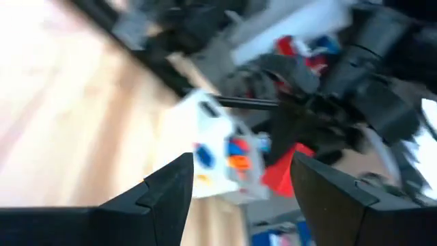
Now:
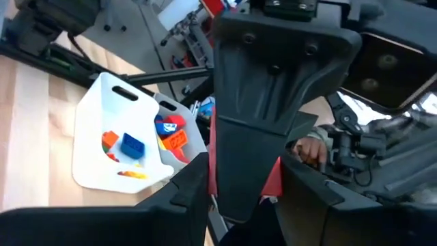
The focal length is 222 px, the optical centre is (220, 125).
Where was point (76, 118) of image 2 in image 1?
[169, 119]
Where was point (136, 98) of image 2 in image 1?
[217, 116]
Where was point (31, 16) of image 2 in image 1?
[165, 36]
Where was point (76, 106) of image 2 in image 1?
[170, 110]
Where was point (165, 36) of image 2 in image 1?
[232, 70]
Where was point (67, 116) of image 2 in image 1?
[163, 116]
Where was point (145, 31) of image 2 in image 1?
[217, 63]
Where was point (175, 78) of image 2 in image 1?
[252, 106]
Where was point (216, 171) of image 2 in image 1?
moved
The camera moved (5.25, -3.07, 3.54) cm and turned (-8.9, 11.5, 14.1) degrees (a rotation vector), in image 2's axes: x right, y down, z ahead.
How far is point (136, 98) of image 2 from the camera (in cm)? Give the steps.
In image 1: (217, 116)
Lens distortion: small
Corrected for the turn = (217, 116) rotated by (8.9, -11.5, -14.1) degrees = (165, 87)
Parallax in x = 165 - 136 = 29 px
Pixels from centre = 165 - 220 = -55 px
Depth = (focal length · move right - pixels from centre · move ahead) / parallax = (222 · 5.25 - (-55) · 3.54) / 29 = (1165.5 - (-194.7)) / 29 = 1360.2 / 29 = 46.9 cm
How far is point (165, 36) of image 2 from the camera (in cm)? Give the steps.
In image 1: (232, 70)
Lens distortion: small
Corrected for the turn = (232, 70) rotated by (8.9, -11.5, -14.1) degrees = (168, 35)
Parallax in x = 168 - 165 = 3 px, too small to triangulate
Estimated depth ≈ 361.0 cm
